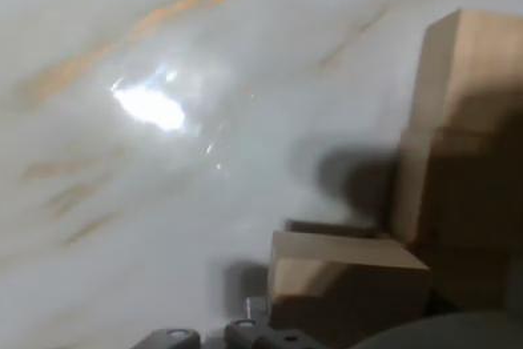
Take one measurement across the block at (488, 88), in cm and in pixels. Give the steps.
Physical size ≈ 5.0 cm
Edges: (482, 132), (499, 14)
Size in pixels = √((499 − 482)² + (132 − 14)²) = 119 px
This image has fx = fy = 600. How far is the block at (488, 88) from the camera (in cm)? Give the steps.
Distance from the camera = focal length × physical size / size in pixels = 600 × 5.0 / 119 = 25.2 cm
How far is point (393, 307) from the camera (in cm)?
17.9
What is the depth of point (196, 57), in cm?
30.5
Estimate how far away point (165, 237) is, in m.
0.312
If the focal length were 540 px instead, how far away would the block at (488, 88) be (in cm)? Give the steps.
Distance from the camera = focal length × physical size / size in pixels = 540 × 5.0 / 119 = 22.7 cm
